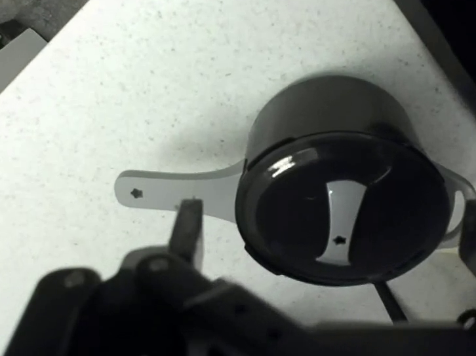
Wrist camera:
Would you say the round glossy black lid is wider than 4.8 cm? yep
